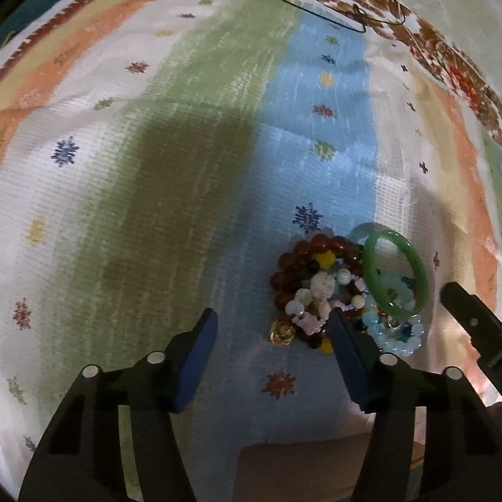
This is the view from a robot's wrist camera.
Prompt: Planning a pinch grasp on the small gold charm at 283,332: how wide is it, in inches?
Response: 0.7

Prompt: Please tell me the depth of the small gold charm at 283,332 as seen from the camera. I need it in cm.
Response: 14.4

